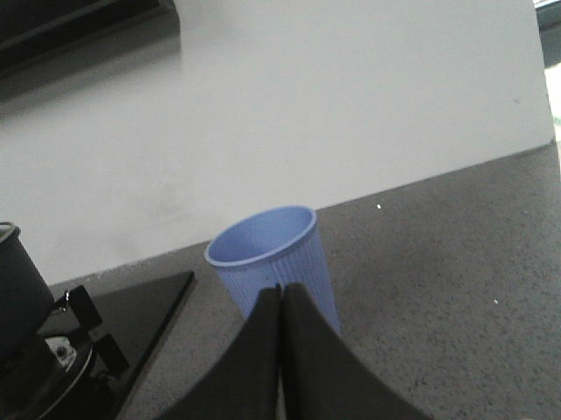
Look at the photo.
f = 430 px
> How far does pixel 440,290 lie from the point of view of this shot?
around 0.347 metres
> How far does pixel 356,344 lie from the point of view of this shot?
around 0.322 metres
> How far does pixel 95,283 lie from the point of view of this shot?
around 0.623 metres
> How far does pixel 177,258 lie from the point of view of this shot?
around 0.604 metres
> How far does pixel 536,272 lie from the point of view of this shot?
around 0.327 metres
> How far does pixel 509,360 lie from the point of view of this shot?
around 0.263 metres
